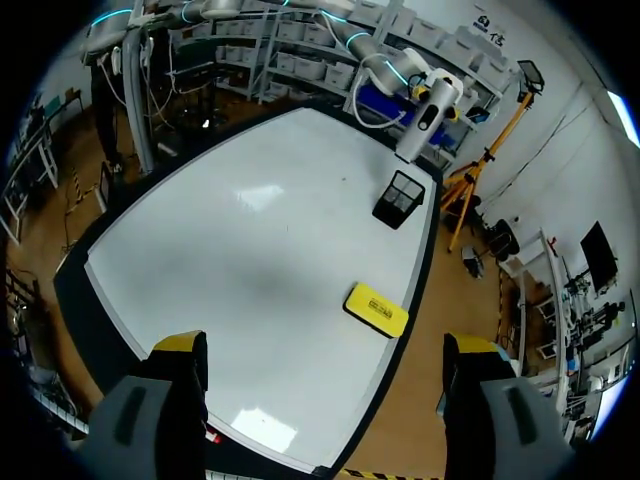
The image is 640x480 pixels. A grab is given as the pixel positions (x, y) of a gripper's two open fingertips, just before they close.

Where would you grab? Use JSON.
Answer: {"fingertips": [[386, 182], [418, 207]]}

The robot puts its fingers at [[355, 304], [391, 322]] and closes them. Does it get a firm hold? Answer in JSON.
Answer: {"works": false, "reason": "too_narrow"}

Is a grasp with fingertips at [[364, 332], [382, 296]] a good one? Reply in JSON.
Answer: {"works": true}

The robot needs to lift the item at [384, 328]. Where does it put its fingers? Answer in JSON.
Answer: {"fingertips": [[361, 334], [388, 297]]}

